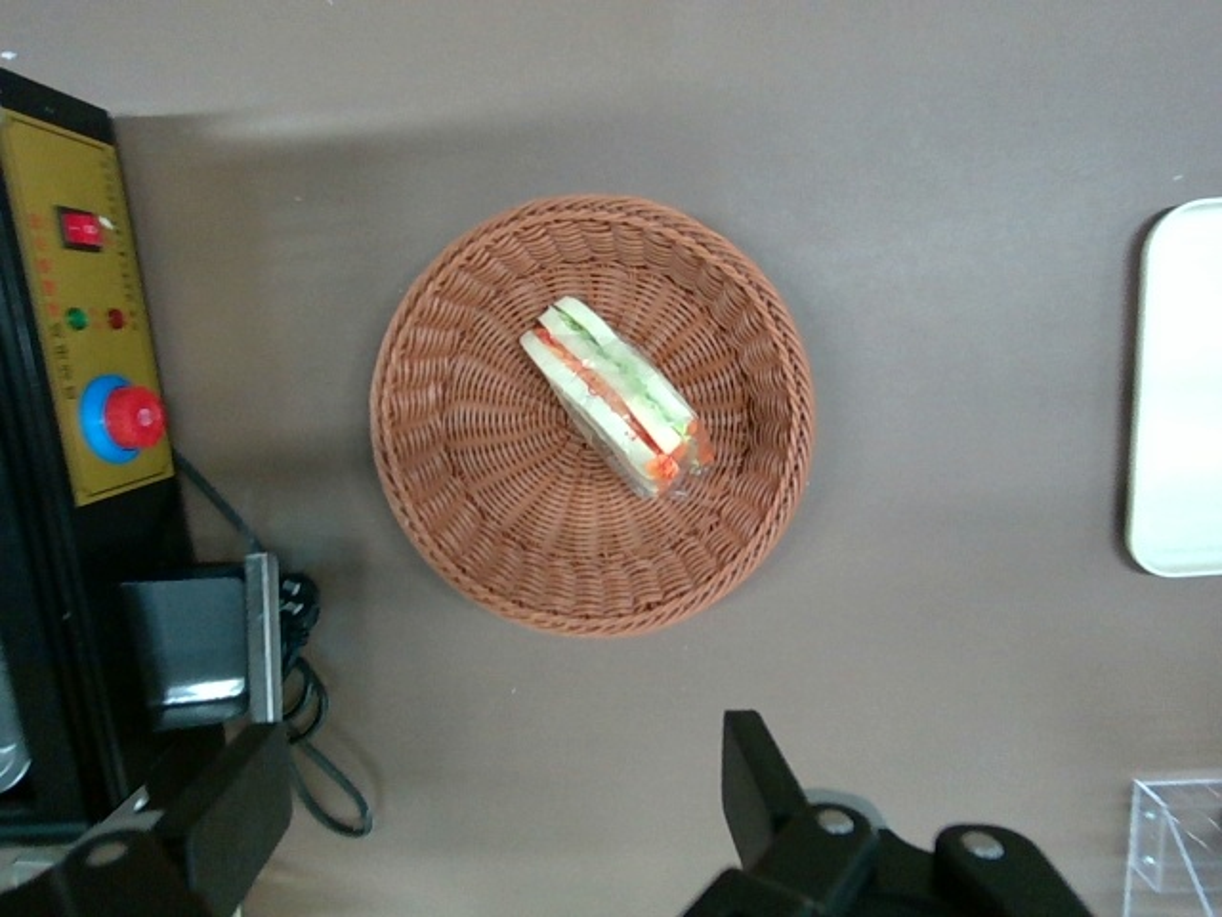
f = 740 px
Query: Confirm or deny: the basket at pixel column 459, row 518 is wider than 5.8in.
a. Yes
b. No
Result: a. Yes
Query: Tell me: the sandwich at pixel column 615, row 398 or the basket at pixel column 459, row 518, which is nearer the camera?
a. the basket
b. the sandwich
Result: b. the sandwich
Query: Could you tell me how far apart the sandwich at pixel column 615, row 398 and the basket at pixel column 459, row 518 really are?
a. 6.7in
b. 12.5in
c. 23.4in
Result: a. 6.7in
